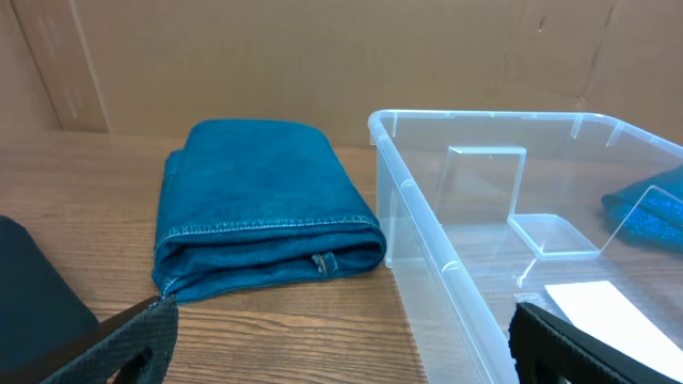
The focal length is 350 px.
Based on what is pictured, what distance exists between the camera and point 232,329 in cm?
28.2

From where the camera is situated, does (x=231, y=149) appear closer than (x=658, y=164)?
No

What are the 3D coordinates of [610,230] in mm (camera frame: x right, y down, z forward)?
(310, 44, 397)

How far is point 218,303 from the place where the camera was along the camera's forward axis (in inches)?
11.99

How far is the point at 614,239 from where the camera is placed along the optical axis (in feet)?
1.295

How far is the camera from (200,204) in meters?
0.335

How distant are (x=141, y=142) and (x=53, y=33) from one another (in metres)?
0.206

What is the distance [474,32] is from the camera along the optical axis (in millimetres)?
532

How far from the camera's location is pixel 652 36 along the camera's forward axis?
53.2 cm

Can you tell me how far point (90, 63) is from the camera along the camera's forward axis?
568 mm

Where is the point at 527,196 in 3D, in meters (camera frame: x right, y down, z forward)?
(0.224, 0.004, 0.418)

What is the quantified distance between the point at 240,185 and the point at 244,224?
0.274ft

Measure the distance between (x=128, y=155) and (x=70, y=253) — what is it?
0.808 feet

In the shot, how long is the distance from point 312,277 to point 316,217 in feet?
0.189

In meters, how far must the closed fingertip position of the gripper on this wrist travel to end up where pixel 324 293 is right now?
0.233

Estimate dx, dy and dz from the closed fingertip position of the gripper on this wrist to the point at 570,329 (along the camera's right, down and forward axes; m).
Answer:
(0.051, -0.004, -0.020)

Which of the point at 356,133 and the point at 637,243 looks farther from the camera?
the point at 356,133

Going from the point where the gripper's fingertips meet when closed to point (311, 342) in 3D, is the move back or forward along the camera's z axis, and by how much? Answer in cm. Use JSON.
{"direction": "forward", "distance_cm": 18.0}

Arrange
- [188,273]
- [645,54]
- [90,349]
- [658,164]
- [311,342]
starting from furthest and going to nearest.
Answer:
[645,54] > [658,164] > [188,273] > [311,342] > [90,349]

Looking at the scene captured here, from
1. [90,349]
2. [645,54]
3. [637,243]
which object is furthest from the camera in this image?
[645,54]

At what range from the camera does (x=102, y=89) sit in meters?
0.589

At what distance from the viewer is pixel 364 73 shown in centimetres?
56.5

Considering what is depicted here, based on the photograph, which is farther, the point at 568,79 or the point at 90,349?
the point at 568,79

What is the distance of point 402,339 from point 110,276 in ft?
0.903

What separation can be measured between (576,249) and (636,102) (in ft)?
1.218

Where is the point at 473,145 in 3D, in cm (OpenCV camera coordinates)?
(14.6, -5.3, 38.8)

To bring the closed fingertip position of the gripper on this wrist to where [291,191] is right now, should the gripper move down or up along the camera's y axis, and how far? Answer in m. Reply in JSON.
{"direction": "up", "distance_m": 0.035}
